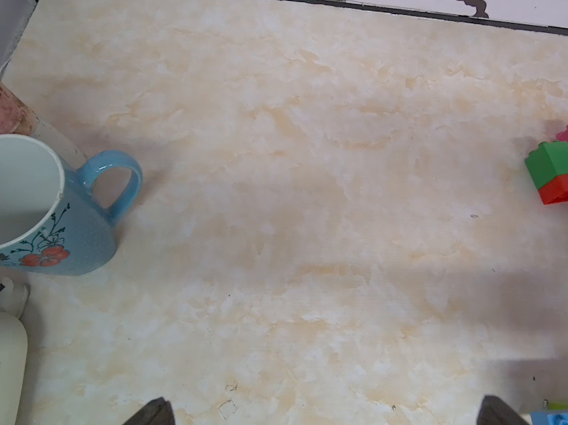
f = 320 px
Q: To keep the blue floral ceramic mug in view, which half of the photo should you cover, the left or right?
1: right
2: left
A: 1: right
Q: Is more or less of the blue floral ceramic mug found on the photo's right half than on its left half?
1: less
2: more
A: 1: less
